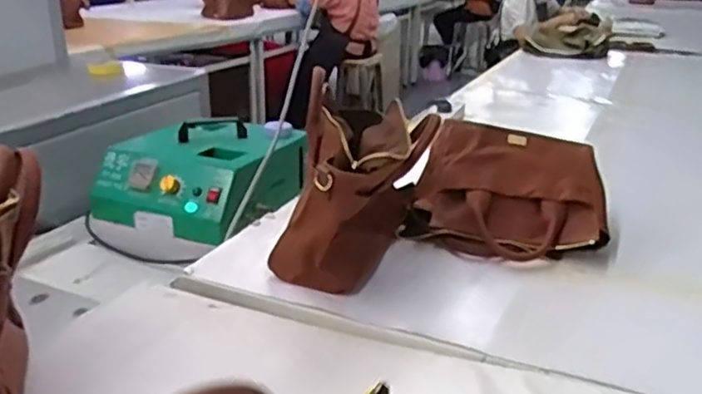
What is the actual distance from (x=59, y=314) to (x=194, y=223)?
33.8cm

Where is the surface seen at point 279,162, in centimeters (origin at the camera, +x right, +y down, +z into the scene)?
(-14.2, -6.8, 131.0)

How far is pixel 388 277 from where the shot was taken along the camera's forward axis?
2.818ft

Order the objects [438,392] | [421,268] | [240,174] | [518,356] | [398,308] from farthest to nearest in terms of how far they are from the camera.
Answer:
[240,174], [421,268], [398,308], [518,356], [438,392]

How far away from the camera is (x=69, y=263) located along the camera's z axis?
47.21 inches

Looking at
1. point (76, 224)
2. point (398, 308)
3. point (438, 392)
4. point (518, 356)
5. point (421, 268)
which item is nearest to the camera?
point (438, 392)

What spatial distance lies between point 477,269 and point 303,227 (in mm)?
262

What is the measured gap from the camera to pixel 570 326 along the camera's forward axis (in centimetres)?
76.6

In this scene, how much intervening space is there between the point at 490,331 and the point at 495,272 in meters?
0.15

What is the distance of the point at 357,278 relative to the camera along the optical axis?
817 mm

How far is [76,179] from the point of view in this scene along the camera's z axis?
1.37 meters

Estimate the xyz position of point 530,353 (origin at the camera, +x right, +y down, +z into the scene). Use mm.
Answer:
(194, 170, 721)

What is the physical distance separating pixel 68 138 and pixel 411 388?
963 millimetres

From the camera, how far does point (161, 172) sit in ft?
3.92

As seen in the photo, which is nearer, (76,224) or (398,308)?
(398,308)

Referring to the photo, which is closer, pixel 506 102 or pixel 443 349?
pixel 443 349

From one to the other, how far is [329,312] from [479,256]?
26.9cm

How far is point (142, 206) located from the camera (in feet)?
3.98

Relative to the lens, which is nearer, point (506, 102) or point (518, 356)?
point (518, 356)

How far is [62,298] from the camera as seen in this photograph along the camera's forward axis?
2.875 ft

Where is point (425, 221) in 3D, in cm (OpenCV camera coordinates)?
(10.9, 3.6, 97.2)

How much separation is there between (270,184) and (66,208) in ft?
1.46

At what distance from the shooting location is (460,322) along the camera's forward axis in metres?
0.78
